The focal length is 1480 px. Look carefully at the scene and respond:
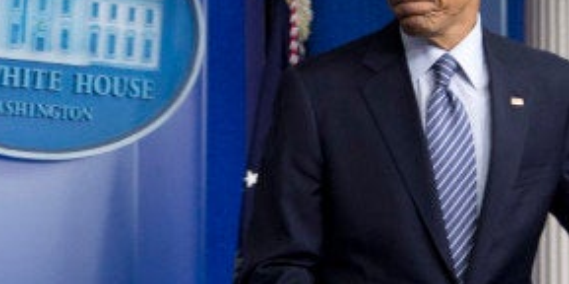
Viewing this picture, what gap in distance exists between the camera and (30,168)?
4492 mm

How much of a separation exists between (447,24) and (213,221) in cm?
306

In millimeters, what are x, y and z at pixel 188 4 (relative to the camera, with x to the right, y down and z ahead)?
(-317, -450, 4849)

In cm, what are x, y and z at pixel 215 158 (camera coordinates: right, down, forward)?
(-24, 6, 517)

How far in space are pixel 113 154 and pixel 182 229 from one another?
40 cm

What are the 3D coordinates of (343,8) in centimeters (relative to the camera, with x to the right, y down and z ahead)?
(20, -46, 508)

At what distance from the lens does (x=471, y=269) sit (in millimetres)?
2047

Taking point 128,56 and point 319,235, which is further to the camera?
point 128,56

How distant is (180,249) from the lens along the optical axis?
490 cm

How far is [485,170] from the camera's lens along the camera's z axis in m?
2.13

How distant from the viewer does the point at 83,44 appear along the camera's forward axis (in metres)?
4.65

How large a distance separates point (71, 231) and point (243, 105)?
976 mm

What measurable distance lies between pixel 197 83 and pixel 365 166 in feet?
9.79

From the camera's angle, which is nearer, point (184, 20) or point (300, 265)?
point (300, 265)

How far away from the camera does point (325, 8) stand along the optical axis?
5.02 m

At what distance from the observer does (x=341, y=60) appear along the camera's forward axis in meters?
2.20

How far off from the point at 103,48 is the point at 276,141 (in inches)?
103

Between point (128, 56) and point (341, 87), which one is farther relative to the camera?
point (128, 56)

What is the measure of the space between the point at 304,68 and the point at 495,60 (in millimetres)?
287

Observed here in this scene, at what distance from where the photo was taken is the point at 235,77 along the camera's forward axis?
17.3 feet

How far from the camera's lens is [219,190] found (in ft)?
17.0
